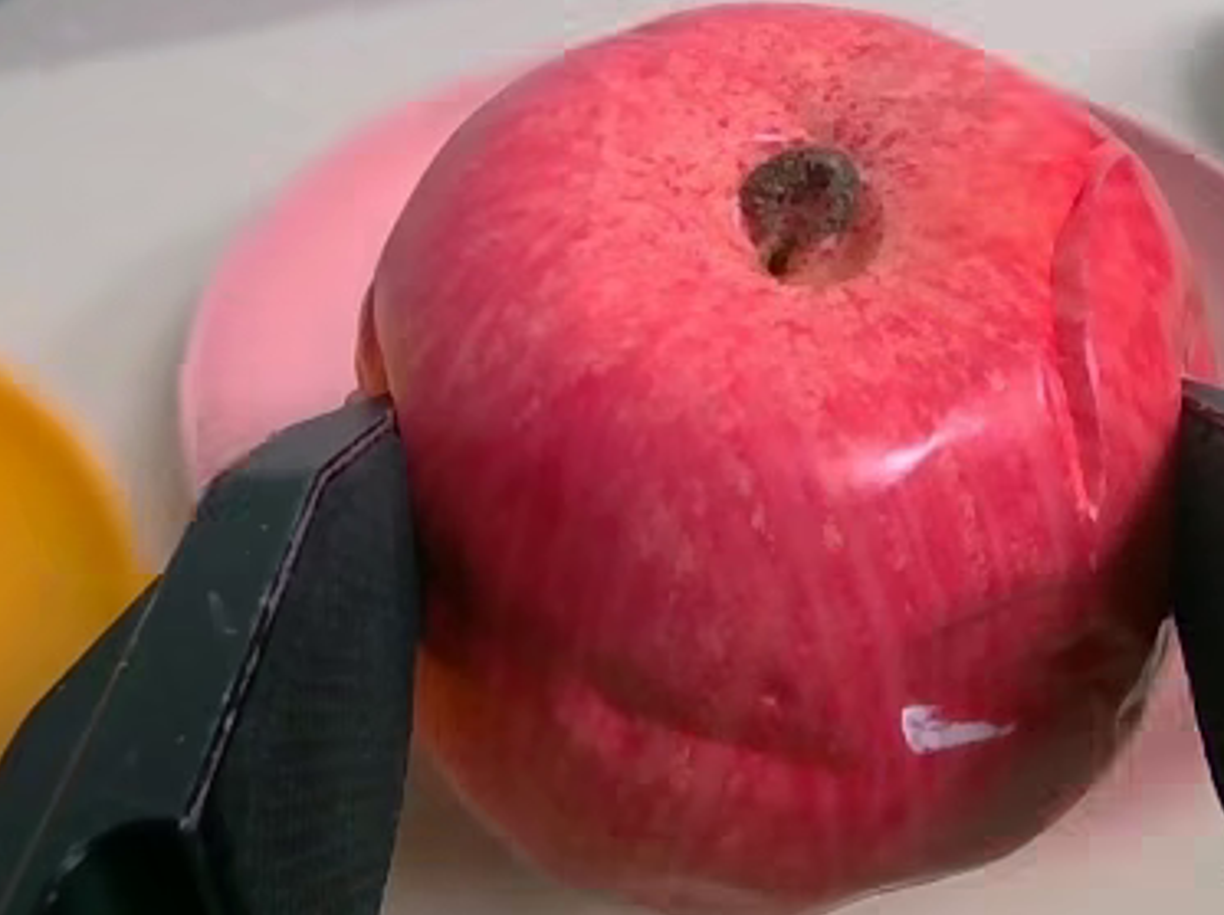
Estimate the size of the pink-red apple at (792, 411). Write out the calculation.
Real size ~ 7.4 cm
Endpoints: (726, 8), (871, 891)
Apparent size = sqrt((871 - 726)**2 + (891 - 8)**2) = 895 px
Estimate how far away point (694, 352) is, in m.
0.087
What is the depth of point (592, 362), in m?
0.088
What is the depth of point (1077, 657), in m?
0.088
